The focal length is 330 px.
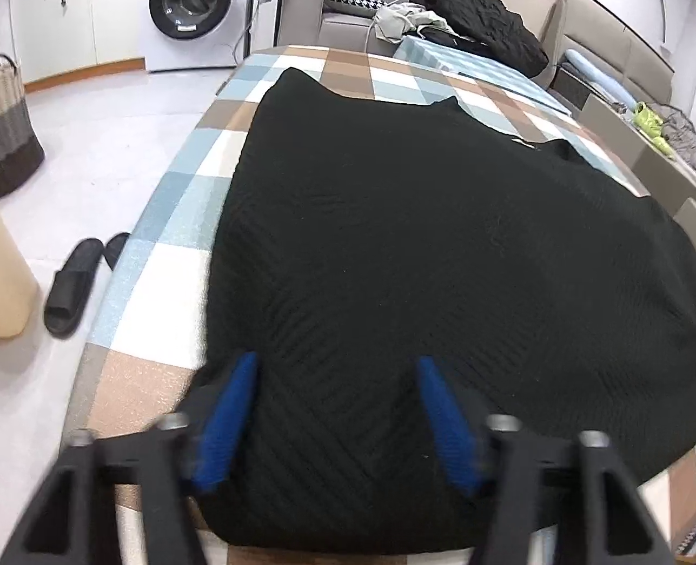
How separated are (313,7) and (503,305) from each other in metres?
1.870

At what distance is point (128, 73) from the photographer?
1653 millimetres

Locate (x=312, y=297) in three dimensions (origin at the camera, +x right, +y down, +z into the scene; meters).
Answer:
(-0.016, 0.007, 0.152)

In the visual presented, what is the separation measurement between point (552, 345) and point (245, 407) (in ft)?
0.538

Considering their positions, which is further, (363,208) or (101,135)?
(101,135)

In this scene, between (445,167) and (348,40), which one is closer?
(445,167)

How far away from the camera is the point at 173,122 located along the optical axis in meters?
1.257

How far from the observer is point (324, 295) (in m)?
0.154

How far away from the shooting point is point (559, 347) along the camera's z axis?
0.162m

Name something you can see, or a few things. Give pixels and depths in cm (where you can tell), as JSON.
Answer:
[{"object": "washing machine", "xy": [196, 1]}, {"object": "black knitted garment", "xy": [428, 266], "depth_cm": 18.2}, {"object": "checked table cover", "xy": [168, 234], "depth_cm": 19.0}]

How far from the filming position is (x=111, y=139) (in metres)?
1.128

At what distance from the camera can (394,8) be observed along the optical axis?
1.340 metres

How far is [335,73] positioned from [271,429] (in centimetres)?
48.4

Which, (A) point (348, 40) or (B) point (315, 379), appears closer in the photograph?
(B) point (315, 379)

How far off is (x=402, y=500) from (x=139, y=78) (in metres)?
2.511

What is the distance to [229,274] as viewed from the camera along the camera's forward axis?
0.494 feet

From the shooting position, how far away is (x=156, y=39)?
1462 millimetres

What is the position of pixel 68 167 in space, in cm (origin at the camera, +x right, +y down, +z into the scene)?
(-118.8, -48.5, 97.4)
